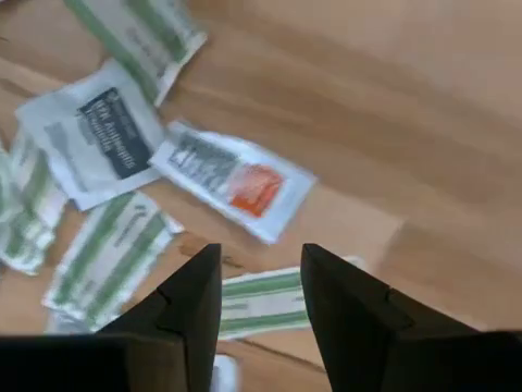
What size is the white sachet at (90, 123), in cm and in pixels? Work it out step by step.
Real span ~ 5.1 cm
Edge pixels: (71, 85), (124, 192)
Span in pixels = sqrt((124 - 71)**2 + (192 - 85)**2) = 119 px
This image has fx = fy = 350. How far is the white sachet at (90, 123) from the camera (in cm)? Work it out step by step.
Distance = focal length * real span / span in pixels = 350 * 5.1 / 119 = 15.0 cm
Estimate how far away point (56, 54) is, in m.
0.15
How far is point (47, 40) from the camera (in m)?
0.14
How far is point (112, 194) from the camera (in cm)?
16.1
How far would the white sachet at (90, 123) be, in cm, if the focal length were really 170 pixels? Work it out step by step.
Distance = focal length * real span / span in pixels = 170 * 5.1 / 119 = 7.3 cm
